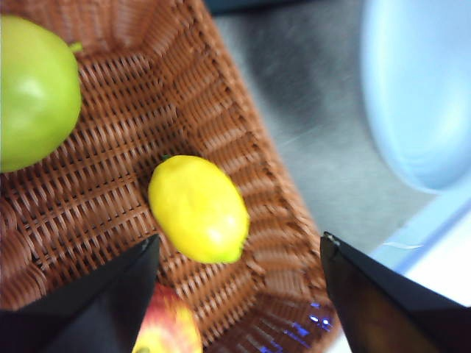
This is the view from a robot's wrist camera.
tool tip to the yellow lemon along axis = 68 millimetres
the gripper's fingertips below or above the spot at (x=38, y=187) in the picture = below
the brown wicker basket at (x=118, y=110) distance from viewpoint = 244 millimetres
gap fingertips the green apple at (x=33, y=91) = 127 millimetres
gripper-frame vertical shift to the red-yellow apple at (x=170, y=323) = down: 61 millimetres
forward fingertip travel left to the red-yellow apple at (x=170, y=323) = 22 millimetres
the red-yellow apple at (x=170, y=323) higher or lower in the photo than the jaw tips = lower
